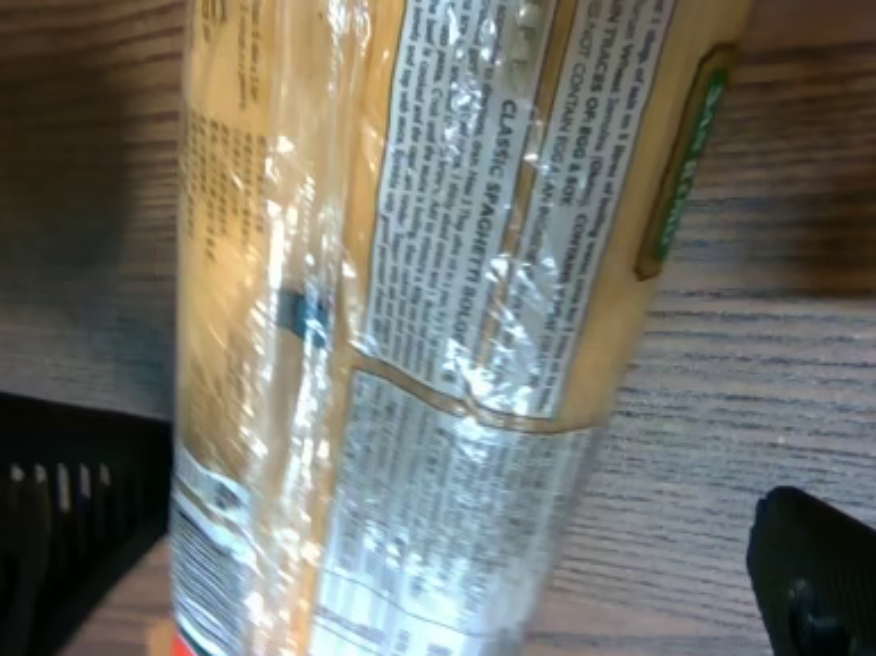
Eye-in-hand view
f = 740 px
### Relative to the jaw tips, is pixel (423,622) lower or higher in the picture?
lower

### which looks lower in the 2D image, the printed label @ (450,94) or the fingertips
the fingertips

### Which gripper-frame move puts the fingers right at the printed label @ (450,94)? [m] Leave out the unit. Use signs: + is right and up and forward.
[0.005, 0.053, 0.008]

